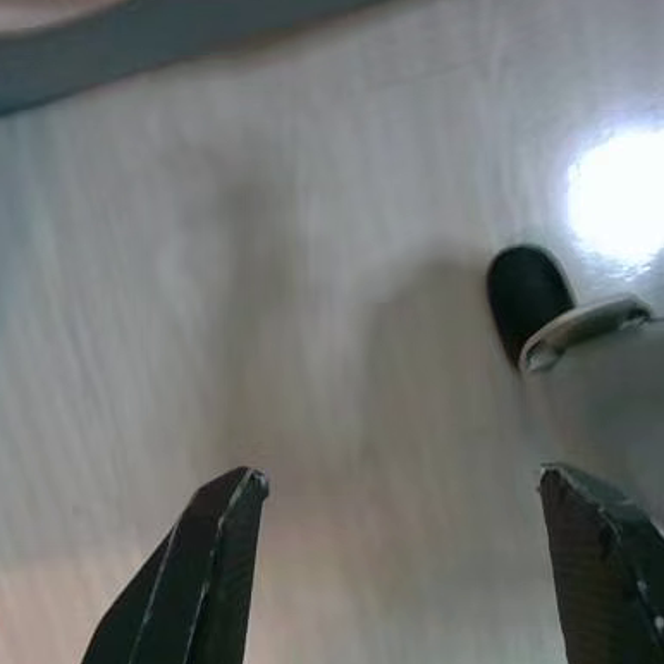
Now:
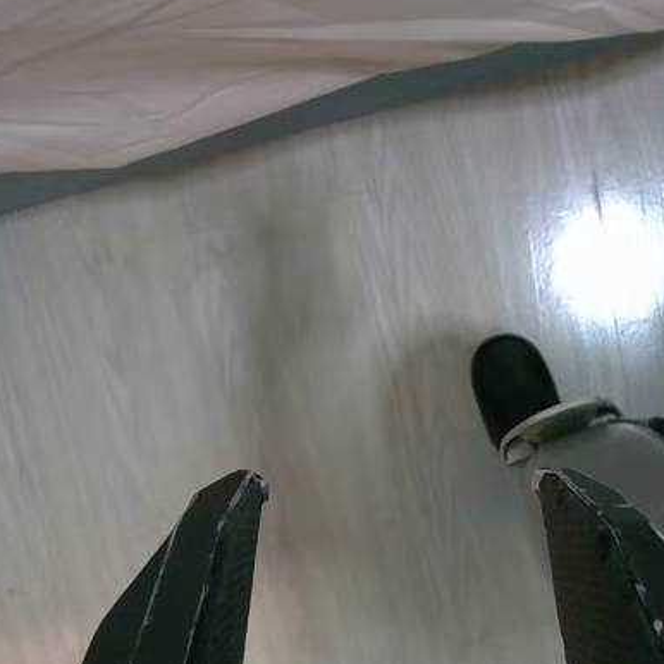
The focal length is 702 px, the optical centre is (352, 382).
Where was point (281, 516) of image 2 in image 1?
[366, 428]
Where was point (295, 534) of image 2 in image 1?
[381, 447]
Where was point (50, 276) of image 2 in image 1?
[116, 167]
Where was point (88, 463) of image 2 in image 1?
[156, 372]
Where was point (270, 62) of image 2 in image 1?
out of view
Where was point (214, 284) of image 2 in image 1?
[297, 174]
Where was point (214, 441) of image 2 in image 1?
[294, 347]
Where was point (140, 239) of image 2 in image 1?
[215, 125]
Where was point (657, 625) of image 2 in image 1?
on the gripper
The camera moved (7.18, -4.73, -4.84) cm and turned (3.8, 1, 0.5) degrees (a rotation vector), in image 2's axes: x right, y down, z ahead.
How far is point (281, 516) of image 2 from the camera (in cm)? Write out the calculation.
In image 1: (366, 428)
Lens distortion: small
Corrected for the turn = (366, 428) rotated by (-3.8, -1, -0.5) degrees = (354, 475)
Parallax in x = 354 - 281 = 73 px
Pixels from centre = 354 - 352 = 2 px
Depth = (focal length * move right - pixels from centre * move ahead) / parallax = (702 * 7.18 - 2 * (-4.84)) / 73 = (5040.36 - (-9.68)) / 73 = 5050.04 / 73 = 69.2 cm
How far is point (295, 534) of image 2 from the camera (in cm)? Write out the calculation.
In image 1: (381, 447)
Lens distortion: small
Corrected for the turn = (381, 447) rotated by (-3.8, -1, -0.5) degrees = (370, 494)
Parallax in x = 370 - 295 = 75 px
Pixels from centre = 370 - 352 = 18 px
Depth = (focal length * move right - pixels from centre * move ahead) / parallax = (702 * 7.18 - 18 * (-4.84)) / 75 = (5040.36 - (-87.12)) / 75 = 5127.48 / 75 = 68.4 cm
